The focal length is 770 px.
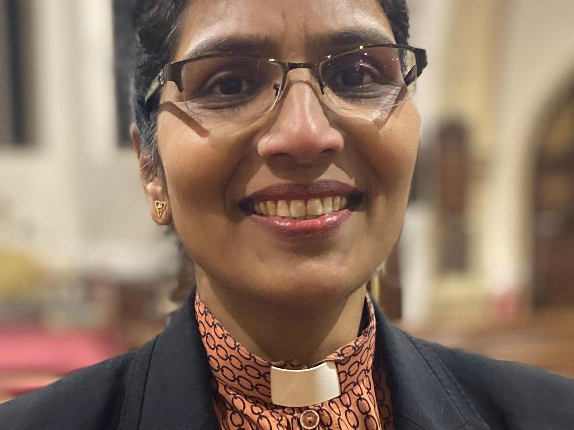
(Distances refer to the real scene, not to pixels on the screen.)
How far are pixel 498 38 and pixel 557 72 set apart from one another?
315 cm

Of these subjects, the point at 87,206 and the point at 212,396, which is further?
the point at 87,206

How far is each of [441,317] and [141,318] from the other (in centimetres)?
510

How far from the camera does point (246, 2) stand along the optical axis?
84 cm

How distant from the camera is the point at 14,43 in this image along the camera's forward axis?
14331 mm

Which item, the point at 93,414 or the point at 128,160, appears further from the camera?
the point at 128,160

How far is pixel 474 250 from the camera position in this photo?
8.00m

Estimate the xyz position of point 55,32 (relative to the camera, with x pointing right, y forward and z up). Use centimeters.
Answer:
(-419, 1388, 332)

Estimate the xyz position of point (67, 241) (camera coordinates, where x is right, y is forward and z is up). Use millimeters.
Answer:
(-4024, 13922, -486)

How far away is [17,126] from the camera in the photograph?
1442cm

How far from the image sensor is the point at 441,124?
25.8 feet

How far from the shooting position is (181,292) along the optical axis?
44.6 inches

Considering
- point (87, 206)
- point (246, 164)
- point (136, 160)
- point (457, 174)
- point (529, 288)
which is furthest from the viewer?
point (87, 206)

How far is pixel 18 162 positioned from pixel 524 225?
890 centimetres

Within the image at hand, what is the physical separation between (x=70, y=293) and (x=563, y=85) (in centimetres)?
831

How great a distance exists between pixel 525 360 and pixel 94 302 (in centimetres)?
856

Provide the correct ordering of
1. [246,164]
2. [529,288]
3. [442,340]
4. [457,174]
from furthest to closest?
[529,288] > [457,174] > [442,340] > [246,164]

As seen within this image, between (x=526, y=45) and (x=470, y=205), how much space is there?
4.75 metres

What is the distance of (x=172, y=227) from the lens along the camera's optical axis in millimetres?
997

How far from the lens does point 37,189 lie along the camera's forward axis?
14020 mm

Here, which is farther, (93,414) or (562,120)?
(562,120)

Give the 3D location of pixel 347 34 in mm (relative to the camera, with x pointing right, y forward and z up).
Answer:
(67, 864, 201)

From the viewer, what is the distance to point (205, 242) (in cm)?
85
